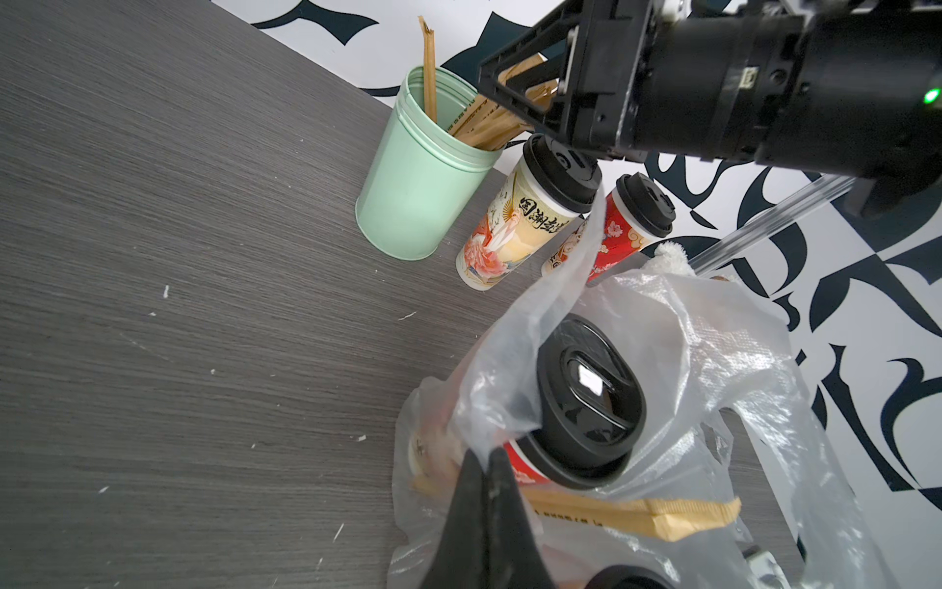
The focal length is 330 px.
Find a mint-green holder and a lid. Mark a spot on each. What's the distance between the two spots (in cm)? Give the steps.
Mint-green holder: pixel (427, 170), depth ≈ 28.3 cm
Lid: pixel (649, 205), depth ≈ 37.6 cm
Gap across the image ≈ 23.9 cm
Depth gap = 37.6 − 28.3 = 9.3 cm
Total distance = √(gap across the image² + depth gap²) = √(23.9² + 9.3²) = 25.6 cm
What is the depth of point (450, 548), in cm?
6.3
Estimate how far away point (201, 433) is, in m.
0.21
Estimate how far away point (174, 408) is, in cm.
20.9
